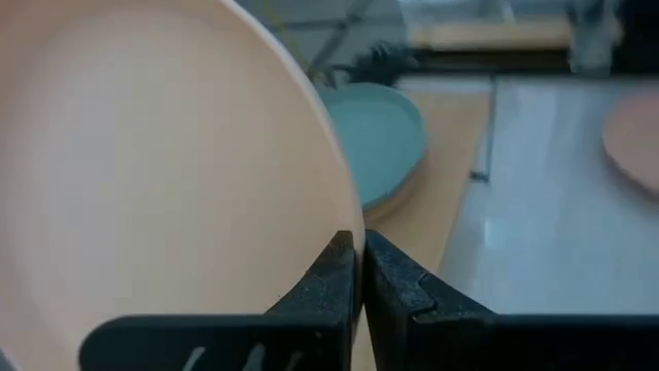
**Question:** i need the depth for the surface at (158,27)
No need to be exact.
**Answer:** 12 centimetres

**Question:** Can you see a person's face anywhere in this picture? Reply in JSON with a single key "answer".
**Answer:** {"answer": "no"}

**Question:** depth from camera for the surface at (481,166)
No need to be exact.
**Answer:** 47 centimetres

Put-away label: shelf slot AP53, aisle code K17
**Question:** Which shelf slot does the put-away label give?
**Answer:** Shelf slot AP53

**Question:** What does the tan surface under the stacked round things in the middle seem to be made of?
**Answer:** It looks like light-coloured wood.

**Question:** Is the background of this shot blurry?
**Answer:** Yes, the background is blurry.

